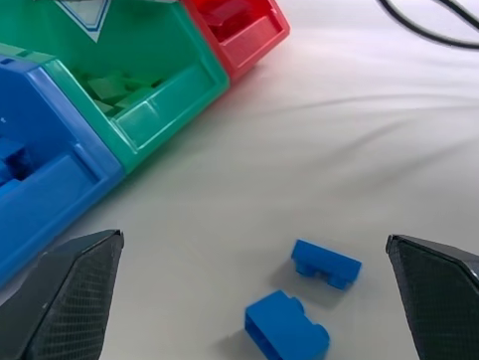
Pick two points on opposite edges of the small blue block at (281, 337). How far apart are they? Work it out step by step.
Physical size ≈ 2.3 cm
Edges: (262, 352), (306, 318)
Apparent size = √((306 − 262)² + (352 − 318)²) = 56 px
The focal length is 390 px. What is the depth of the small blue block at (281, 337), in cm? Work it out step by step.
Depth = focal length × physical size ÷ apparent size = 390 × 2.3 ÷ 56 = 16.0 cm
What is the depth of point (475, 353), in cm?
6.8
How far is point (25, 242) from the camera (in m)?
0.169
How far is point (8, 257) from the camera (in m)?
0.163
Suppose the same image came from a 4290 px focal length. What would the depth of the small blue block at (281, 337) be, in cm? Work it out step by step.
Depth = focal length × physical size ÷ apparent size = 4290 × 2.3 ÷ 56 = 176.2 cm
